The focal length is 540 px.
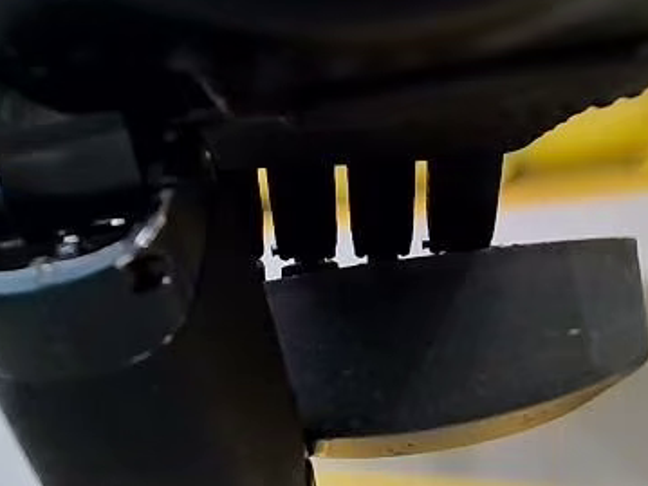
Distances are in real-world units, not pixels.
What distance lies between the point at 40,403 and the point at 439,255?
0.194ft

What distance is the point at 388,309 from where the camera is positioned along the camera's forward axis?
3.28 inches

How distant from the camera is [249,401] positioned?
0.196 feet

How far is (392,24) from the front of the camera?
0.168ft

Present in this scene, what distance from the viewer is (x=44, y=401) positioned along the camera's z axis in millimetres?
51

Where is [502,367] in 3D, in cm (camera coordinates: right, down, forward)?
(2.8, 1.9, 8.3)

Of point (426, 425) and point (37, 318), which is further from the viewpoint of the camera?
point (426, 425)

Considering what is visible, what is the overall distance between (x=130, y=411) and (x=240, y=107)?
1.29 inches

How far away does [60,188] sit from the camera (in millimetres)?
55

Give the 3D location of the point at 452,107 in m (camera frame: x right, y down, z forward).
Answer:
(0.014, -0.015, 0.063)

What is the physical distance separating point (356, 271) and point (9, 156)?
0.161ft

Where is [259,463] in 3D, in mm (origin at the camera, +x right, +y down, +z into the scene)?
(-8, 26, 61)

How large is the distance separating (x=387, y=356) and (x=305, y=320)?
0.01m

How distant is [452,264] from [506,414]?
0.080 ft

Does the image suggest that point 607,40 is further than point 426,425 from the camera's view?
No

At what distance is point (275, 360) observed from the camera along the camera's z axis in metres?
0.06

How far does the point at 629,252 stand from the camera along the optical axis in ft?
0.33

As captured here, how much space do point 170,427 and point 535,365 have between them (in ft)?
0.19

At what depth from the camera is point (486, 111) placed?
66 mm

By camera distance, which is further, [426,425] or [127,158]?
[426,425]

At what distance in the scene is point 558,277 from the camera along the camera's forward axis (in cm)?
9.0
